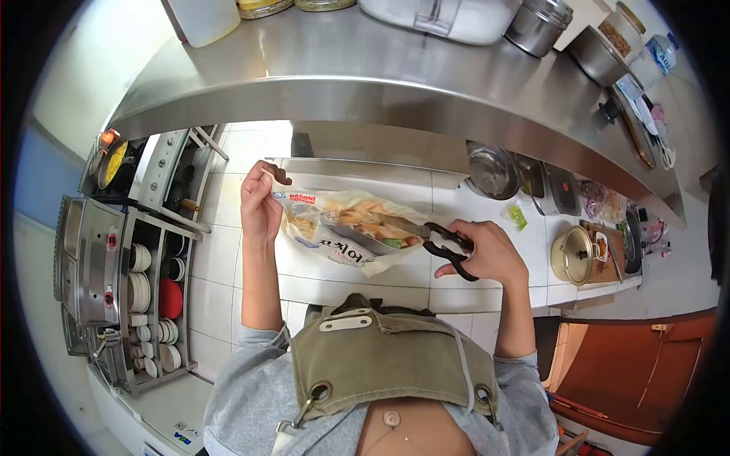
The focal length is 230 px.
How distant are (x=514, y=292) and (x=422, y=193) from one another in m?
0.337

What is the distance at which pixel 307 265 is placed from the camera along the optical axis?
50.0cm

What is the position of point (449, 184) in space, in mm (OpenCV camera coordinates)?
(204, -106, 572)

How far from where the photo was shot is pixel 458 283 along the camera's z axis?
52.6 centimetres

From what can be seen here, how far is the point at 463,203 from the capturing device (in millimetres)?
562

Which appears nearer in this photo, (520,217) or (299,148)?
(520,217)

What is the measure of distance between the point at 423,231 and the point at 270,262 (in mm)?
239

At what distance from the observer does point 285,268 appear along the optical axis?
1.634 feet

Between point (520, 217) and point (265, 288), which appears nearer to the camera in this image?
point (265, 288)

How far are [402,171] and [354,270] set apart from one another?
11.11 inches

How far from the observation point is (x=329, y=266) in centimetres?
50.0

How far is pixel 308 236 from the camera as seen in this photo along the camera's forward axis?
41.2 cm

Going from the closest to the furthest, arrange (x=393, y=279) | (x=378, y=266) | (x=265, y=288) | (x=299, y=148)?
1. (x=265, y=288)
2. (x=378, y=266)
3. (x=393, y=279)
4. (x=299, y=148)

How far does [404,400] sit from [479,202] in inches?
20.32

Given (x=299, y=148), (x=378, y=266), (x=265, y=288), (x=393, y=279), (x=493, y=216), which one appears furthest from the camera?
(x=299, y=148)

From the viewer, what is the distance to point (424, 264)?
521 millimetres

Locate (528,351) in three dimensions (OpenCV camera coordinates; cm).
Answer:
(27.0, 21.5, 28.6)

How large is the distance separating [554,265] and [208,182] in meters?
2.066

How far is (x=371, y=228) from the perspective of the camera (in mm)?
367

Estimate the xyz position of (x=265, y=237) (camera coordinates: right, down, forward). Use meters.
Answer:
(-0.155, 0.018, 0.319)

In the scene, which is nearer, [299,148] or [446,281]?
[446,281]

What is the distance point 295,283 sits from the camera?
493 mm

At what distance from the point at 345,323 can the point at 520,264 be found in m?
0.260
